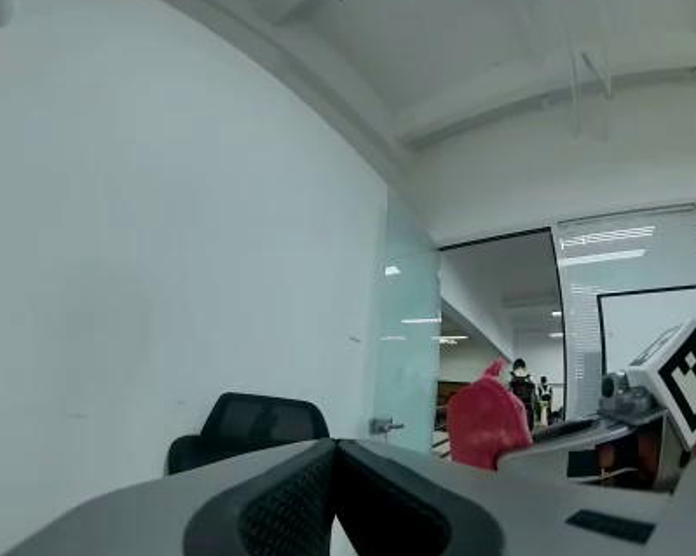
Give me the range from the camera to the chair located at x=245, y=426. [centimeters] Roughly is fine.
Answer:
It's 63 cm away.
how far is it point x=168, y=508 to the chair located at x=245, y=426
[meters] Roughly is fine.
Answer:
About 0.72 m.
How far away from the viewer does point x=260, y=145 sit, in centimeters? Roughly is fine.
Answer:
Looks like 104 cm.
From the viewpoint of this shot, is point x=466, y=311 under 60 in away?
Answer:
no
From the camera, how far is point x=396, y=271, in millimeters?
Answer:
Roughly 1664 mm from the viewpoint.
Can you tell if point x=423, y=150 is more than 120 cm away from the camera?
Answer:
yes
